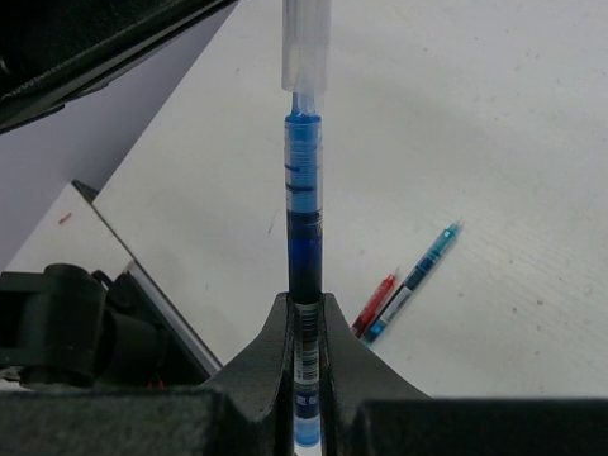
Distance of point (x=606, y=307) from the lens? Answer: 291 mm
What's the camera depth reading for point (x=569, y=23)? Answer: 373 mm
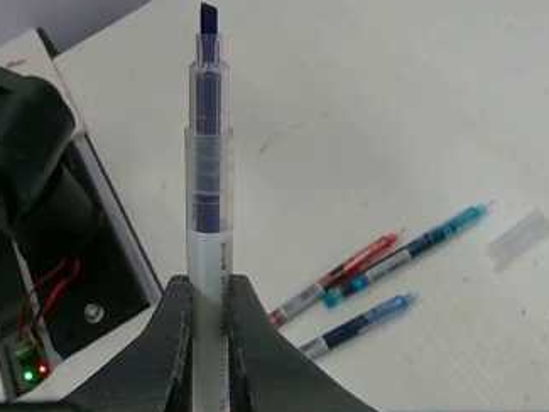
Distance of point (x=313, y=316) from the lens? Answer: 415 mm
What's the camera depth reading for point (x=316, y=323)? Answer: 412 mm
